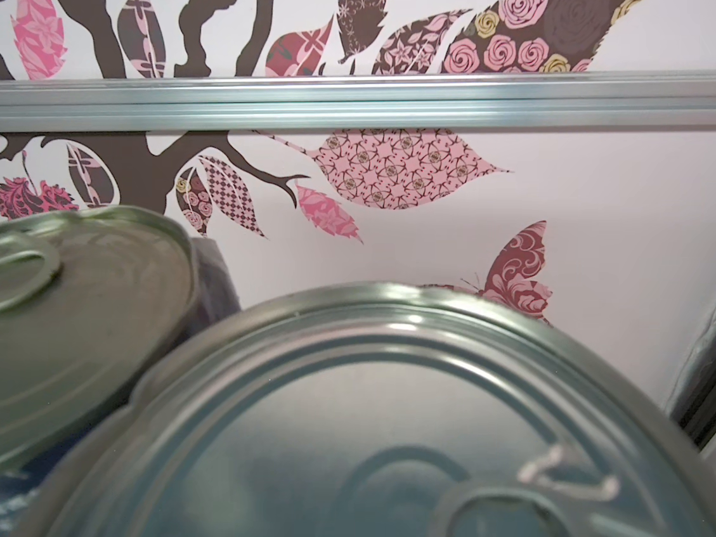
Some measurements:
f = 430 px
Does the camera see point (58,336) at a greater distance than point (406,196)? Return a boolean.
False
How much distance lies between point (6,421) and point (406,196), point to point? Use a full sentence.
A straight line from point (6,421) to point (406,196) would be 13.9 inches long.
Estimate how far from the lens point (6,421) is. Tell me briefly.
The picture puts point (6,421) at a depth of 2.9 inches.
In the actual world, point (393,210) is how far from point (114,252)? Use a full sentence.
Taking depth into account, point (393,210) and point (114,252) are 12.7 inches apart.
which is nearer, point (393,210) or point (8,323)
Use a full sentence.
Between point (393,210) and point (8,323), the one closer to the camera is point (8,323).
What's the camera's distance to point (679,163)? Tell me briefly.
Looking through the camera, point (679,163) is about 13.9 inches away.
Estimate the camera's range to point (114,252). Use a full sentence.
From where the picture was taken, point (114,252) is about 4.2 inches away.
